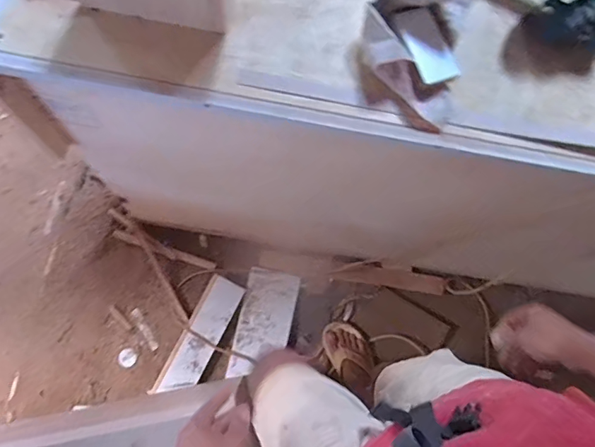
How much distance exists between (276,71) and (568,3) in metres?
0.409

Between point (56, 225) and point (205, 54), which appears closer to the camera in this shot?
point (205, 54)

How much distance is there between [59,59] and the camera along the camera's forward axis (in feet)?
1.946

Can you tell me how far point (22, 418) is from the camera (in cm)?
133.5

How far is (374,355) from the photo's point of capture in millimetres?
1387

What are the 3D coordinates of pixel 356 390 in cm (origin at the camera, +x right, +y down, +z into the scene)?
(16.6, 46.7, 129.3)

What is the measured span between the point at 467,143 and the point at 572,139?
0.146 metres

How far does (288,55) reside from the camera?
638 millimetres

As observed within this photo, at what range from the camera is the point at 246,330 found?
1.380 m

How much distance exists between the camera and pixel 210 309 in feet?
4.526

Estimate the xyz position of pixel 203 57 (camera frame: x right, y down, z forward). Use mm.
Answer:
(-128, -227, 631)

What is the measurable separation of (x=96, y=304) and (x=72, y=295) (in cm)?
8.7

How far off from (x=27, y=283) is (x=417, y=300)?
1.216m

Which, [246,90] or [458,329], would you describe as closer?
[246,90]

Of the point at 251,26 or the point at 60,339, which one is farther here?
the point at 60,339

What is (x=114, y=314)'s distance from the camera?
54.70 inches

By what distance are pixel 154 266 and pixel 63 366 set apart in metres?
0.400

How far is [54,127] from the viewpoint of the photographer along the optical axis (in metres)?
0.774

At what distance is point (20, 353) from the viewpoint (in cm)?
139.4

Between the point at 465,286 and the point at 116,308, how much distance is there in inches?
41.80

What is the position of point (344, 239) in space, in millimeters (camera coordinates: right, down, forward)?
(144, 49, 1412)
